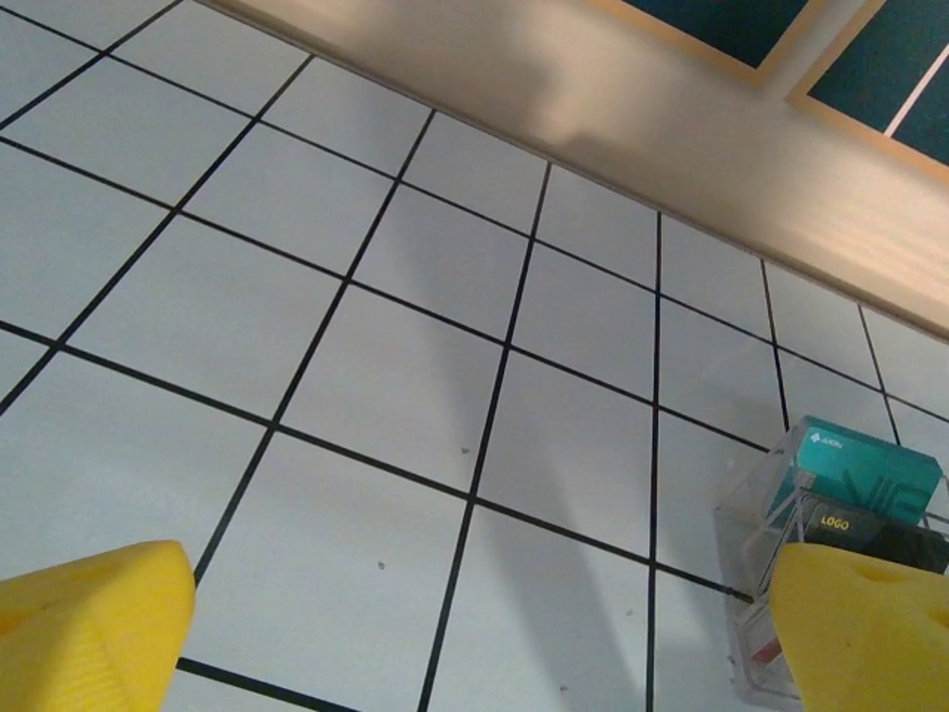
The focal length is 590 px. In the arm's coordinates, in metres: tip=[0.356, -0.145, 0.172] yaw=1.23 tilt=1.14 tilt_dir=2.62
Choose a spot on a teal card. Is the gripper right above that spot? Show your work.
Teal card: at (868, 465)
Spot straight below the gripper: (317, 698)
Gap right in the picture: about 0.248 m
Gap up in the picture: about 0.105 m
Picture right, in the arm's axes = (cos(yaw), sin(yaw)) = (cos(1.23), sin(1.23)) = (0.334, 0.942)
Picture up, in the arm's axes = (-sin(yaw), cos(yaw)) = (-0.942, 0.334)
Move = gap right * picture right + gap up * picture up = 0.248 * (0.334, 0.942) + 0.105 * (-0.942, 0.334) = (-0.016, 0.269) m
Target = tip + move = (0.356, -0.145) + (-0.016, 0.269) = (0.340, 0.124) m
Distance to move = sqrt((-0.016)^2 + 0.269^2) = 0.269 m
Lined up (within 0.02 m)? 0.269 >= 0.02, so no
